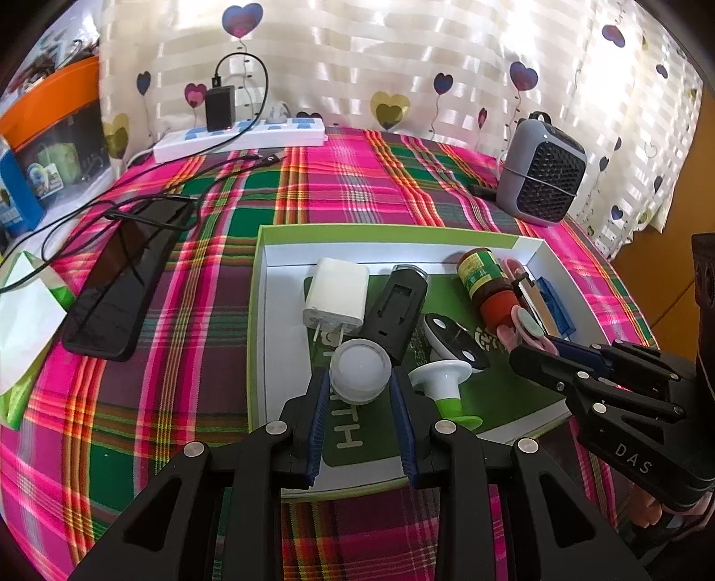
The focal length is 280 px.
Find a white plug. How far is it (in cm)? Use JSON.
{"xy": [335, 294], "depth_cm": 14.9}
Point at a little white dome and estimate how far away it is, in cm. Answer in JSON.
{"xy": [361, 367], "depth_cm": 11.8}
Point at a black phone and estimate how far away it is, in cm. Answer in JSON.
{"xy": [120, 272], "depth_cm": 14.8}
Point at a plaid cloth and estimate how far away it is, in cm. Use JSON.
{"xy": [201, 357], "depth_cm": 13.4}
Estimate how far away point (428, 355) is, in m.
0.15
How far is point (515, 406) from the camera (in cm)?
14.2
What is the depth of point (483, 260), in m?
0.17
